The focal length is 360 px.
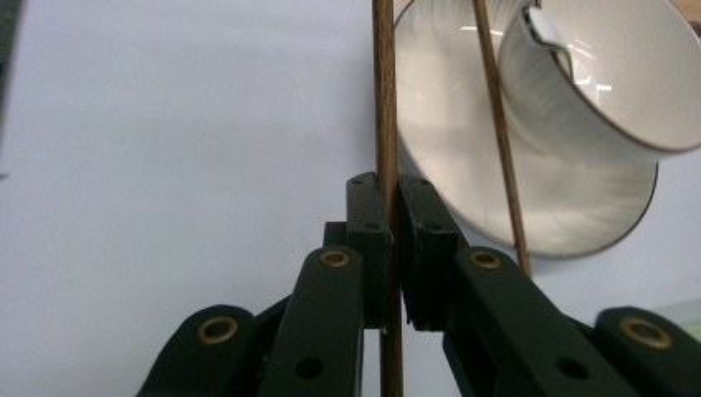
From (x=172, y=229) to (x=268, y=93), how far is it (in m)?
0.090

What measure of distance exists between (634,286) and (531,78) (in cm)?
15.8

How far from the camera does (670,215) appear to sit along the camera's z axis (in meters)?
0.253

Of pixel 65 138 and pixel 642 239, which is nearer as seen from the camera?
pixel 65 138

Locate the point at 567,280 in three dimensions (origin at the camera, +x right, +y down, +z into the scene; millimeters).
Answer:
(132, 50, 217)

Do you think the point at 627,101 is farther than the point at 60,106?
Yes

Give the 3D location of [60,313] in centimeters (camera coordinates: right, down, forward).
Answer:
(-12.5, 4.9, 15.3)

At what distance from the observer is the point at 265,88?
205 millimetres

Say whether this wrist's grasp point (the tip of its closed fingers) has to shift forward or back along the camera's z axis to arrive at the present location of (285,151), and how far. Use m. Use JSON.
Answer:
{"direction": "forward", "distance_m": 0.085}

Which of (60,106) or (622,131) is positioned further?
(60,106)

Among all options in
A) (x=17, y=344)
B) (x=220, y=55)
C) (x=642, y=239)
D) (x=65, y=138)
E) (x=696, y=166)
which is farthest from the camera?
(x=696, y=166)

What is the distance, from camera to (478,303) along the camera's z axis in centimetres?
6.5

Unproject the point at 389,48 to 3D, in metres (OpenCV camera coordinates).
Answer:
(0.011, -0.044, 0.105)

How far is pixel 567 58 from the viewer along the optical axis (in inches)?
6.38

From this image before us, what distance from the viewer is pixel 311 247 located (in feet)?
0.607

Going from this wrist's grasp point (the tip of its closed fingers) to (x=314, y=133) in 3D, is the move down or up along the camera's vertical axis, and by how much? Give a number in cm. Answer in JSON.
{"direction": "up", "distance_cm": 3.9}

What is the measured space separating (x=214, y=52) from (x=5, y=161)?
0.368ft

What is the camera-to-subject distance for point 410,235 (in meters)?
0.085

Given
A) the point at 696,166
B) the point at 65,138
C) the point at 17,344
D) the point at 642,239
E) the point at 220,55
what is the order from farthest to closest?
the point at 696,166, the point at 642,239, the point at 220,55, the point at 65,138, the point at 17,344

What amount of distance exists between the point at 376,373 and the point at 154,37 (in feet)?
0.702

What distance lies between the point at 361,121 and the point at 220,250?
106 millimetres

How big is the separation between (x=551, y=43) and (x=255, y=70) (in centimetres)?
15.0

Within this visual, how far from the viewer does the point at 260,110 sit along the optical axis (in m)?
0.200

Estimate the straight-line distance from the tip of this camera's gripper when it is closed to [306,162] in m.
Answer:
0.095

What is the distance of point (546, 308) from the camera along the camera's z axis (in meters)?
0.061

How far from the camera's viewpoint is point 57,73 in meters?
0.181

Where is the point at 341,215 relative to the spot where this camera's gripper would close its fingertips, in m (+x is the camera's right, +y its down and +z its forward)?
(-0.015, 0.007, 0.082)
